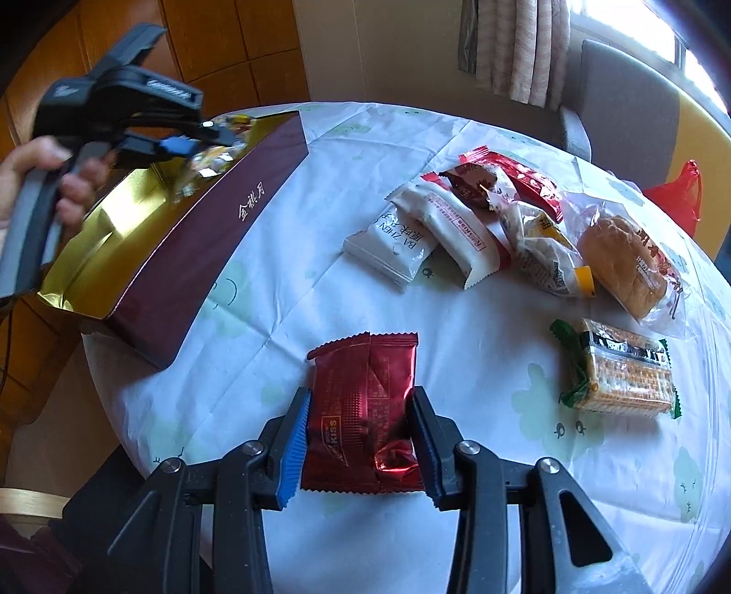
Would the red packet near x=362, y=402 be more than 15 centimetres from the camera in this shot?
No

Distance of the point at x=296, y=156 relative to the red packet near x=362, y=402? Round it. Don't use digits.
Twenty-five centimetres

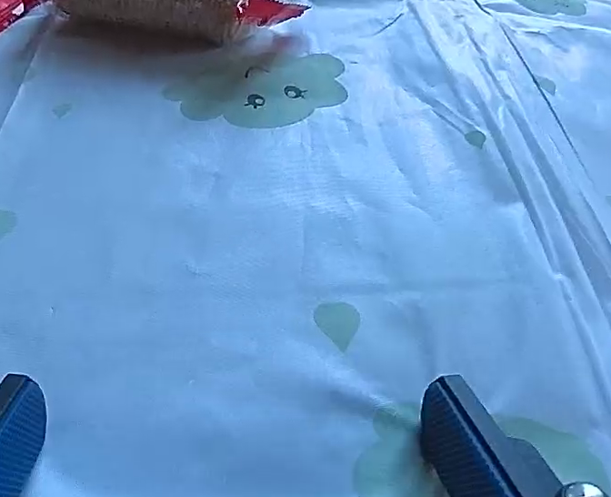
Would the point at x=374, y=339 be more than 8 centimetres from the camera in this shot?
Yes

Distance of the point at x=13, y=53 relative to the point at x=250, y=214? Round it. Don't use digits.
Fourteen centimetres

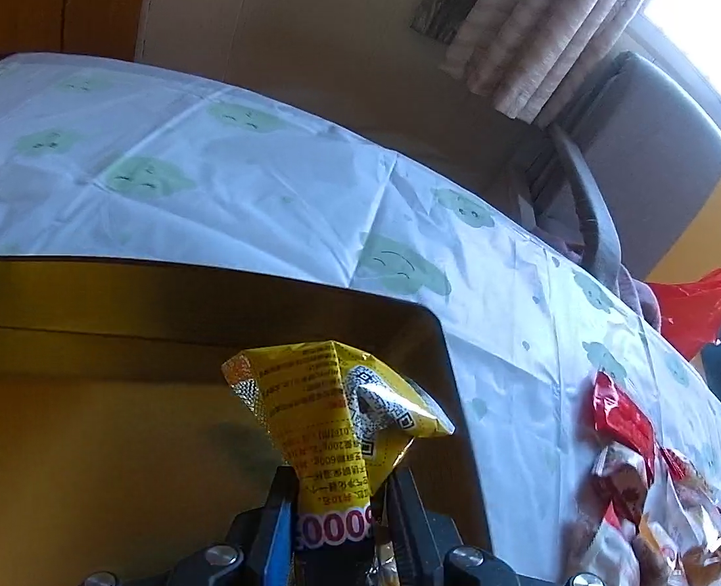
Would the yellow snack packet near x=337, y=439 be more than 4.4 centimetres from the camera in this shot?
Yes

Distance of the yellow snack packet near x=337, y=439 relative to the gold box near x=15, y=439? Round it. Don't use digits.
Fifteen centimetres

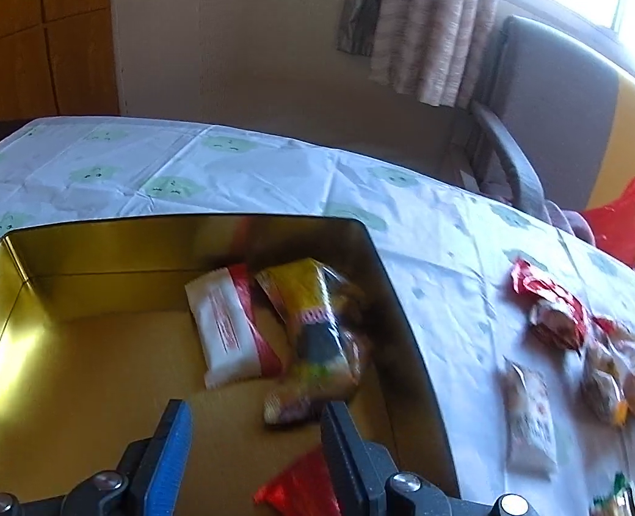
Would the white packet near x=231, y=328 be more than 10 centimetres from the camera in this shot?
Yes

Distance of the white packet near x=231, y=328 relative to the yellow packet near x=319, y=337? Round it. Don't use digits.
Six centimetres

